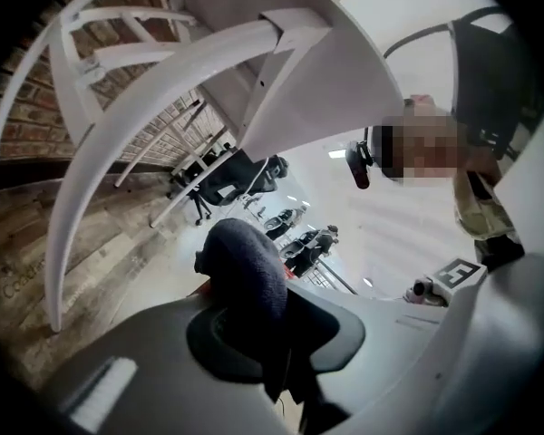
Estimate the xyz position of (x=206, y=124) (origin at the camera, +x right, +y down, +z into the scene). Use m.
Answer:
(-0.675, -0.959, 1.164)

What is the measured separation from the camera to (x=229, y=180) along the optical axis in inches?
47.25

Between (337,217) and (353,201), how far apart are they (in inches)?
32.17

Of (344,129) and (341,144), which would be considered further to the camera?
(341,144)

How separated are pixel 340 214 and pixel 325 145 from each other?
2589 millimetres

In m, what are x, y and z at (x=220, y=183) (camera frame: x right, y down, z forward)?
(-0.474, -0.315, 1.200)

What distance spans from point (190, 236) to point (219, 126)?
1.388 metres

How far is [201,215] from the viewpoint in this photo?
131.7cm

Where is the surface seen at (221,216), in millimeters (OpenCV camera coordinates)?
(-905, -24, 2373)

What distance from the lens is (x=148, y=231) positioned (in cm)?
63.3

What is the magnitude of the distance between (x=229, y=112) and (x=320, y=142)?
363.4cm

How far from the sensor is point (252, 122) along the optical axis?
12.74 inches

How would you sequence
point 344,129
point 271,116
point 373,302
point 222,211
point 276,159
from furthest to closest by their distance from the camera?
1. point 222,211
2. point 276,159
3. point 271,116
4. point 344,129
5. point 373,302

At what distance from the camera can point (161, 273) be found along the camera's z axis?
54.6 centimetres

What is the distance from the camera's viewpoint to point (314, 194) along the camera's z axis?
453.2cm

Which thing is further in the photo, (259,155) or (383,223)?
(383,223)

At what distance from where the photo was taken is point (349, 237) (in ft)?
15.628

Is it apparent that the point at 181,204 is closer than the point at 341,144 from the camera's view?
Yes

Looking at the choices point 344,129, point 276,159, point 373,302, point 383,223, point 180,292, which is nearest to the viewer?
point 373,302

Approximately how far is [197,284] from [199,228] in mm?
693

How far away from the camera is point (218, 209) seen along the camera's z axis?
97.88 inches

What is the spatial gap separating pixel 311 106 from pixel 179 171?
1963 millimetres

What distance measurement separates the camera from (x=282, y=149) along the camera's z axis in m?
0.371
